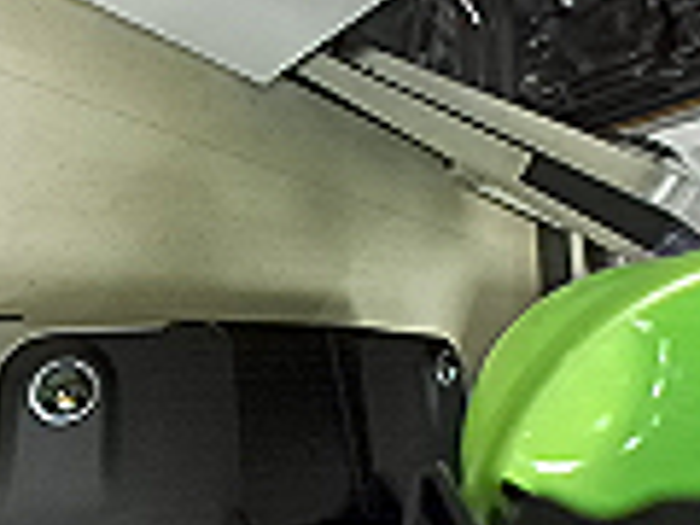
> Is the surface at column 218, row 440 nearer the camera than the surface at column 335, row 277, or is it the reverse?
the surface at column 218, row 440
> At what distance from the camera does the surface at column 183, row 107 appear, in cm? Round it. Write numbers in words.
ninety-three centimetres
> Quick one: depth of the surface at column 527, row 32, in cm? Round it. Write numbers in words.
one hundred twenty centimetres
> At what distance from the camera does the surface at column 37, row 78 appear, in cm? Round it. Write numbers in words.
eighty centimetres
> Quick sanity check: the surface at column 352, row 463 more than 100 centimetres out from the camera? Yes or no?
no
> From the camera, how far is the surface at column 347, row 148, in cm? Round it. Write numbers in words.
one hundred eighteen centimetres
